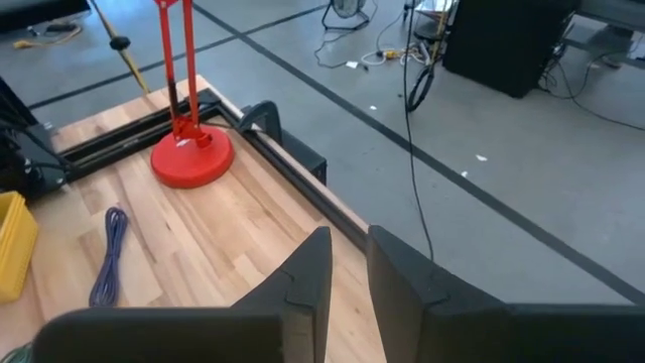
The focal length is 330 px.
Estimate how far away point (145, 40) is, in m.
2.78
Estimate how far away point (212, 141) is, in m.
0.61
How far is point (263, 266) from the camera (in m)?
0.47
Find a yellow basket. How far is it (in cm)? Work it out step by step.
Location: (18, 227)
Opposite edges: (18, 194), (18, 296)
Span in pixels = 296 - 194 = 102 px
Actual span ~ 15.0 cm
Depth = focal length * actual span / span in pixels = 330 * 15.0 / 102 = 48.5 cm
